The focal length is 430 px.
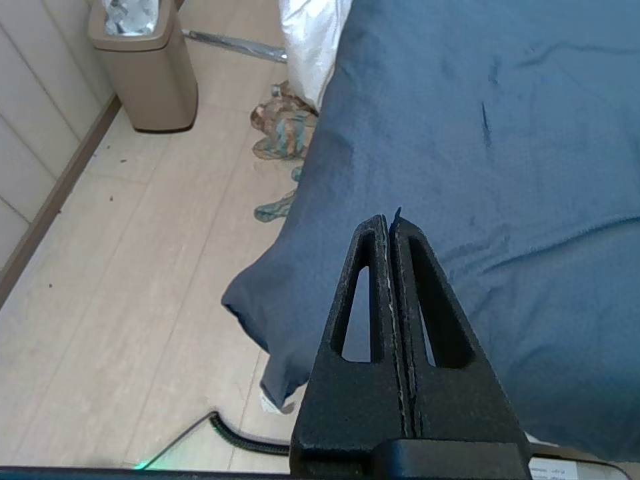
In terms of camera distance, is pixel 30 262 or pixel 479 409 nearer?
pixel 479 409

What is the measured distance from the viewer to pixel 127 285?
1.025m

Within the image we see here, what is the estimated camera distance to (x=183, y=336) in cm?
97.8

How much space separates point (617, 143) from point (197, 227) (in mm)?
906

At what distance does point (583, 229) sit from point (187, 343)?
822 mm

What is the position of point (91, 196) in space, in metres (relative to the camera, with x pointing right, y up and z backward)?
(-0.580, 0.110, -1.125)

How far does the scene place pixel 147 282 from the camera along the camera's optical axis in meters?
1.030

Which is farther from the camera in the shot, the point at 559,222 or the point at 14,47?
the point at 14,47

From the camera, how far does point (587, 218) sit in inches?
16.85

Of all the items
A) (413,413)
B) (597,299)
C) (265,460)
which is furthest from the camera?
(265,460)

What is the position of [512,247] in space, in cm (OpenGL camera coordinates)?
(19.0, -0.8, -41.6)

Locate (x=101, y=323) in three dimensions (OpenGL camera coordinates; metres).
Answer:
(-0.489, -0.186, -0.986)

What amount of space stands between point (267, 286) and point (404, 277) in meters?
0.395

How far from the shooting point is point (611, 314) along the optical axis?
1.292ft

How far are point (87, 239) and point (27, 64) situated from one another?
1.289 ft

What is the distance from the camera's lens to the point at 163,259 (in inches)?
41.61

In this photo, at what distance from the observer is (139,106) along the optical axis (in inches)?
44.24

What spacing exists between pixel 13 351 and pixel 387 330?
112.0cm

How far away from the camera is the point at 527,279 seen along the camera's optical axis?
404 millimetres

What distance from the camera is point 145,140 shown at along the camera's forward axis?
1203mm

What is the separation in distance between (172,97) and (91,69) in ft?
0.695

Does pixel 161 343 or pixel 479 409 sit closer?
pixel 479 409

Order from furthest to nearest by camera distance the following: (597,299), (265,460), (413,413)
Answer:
(265,460)
(597,299)
(413,413)
